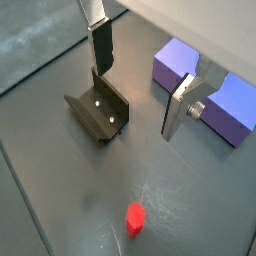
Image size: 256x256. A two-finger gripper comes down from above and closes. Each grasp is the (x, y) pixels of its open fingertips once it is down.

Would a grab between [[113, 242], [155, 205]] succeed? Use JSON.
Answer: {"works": true}

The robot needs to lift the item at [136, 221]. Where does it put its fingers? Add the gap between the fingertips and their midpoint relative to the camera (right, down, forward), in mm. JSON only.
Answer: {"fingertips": [[119, 214], [150, 227]], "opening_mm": 42, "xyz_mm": [13, 93, 206]}

